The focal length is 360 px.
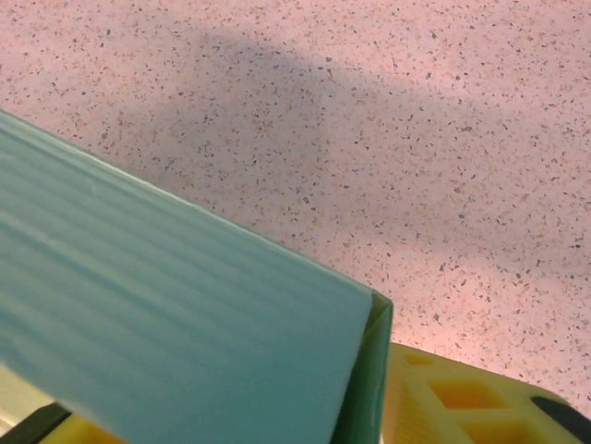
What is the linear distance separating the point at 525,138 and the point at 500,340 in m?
0.14

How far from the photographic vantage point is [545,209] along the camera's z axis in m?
0.23

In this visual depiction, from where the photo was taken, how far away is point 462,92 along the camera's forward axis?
251mm

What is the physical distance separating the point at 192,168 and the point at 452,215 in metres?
0.18

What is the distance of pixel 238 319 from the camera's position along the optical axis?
72 mm

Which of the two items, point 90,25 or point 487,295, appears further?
point 90,25

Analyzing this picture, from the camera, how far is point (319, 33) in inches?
10.43

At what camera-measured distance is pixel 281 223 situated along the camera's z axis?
24.3 centimetres

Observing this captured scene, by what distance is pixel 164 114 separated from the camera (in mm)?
261

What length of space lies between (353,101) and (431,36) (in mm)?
76

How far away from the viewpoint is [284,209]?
0.801 ft

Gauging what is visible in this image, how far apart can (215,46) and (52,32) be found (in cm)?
13.0

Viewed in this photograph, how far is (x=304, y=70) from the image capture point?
26.0 cm

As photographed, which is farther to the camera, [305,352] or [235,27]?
[235,27]

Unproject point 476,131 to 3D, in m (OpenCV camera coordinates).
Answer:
(0.123, -0.064, 0.246)

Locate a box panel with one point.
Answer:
(185, 324)

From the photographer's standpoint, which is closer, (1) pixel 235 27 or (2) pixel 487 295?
(2) pixel 487 295

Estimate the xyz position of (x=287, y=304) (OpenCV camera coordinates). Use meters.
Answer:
(-0.002, 0.017, 0.077)
